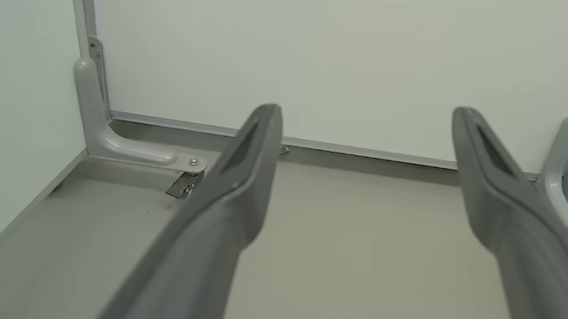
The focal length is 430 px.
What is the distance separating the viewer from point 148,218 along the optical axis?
826 mm

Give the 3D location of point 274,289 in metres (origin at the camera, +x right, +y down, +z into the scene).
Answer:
(-0.010, 0.204, 0.719)

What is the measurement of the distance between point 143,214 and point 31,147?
8.88 inches

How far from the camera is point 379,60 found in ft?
2.555

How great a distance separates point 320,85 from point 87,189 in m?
0.481

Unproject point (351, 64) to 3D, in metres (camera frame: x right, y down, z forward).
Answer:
(0.129, -0.184, 0.794)

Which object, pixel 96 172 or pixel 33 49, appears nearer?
pixel 33 49

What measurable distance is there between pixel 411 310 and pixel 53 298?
1.752 ft

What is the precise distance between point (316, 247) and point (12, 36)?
0.557 metres

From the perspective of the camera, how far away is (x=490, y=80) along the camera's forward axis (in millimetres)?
765

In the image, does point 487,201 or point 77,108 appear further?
point 77,108

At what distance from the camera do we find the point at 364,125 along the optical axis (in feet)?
2.848

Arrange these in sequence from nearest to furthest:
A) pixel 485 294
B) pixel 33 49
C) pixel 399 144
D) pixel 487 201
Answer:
pixel 487 201
pixel 33 49
pixel 485 294
pixel 399 144

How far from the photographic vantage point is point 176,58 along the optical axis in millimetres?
844

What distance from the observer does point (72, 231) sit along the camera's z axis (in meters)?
0.795

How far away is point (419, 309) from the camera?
695mm

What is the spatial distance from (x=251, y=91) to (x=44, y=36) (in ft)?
1.173

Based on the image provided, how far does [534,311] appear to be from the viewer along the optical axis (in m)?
0.062

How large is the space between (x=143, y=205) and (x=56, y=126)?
0.211 m

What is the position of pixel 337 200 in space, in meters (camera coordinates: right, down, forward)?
(0.112, 0.083, 0.891)

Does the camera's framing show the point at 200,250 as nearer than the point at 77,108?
Yes

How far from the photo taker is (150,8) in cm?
79.1

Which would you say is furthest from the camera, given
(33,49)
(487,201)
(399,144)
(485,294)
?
(399,144)
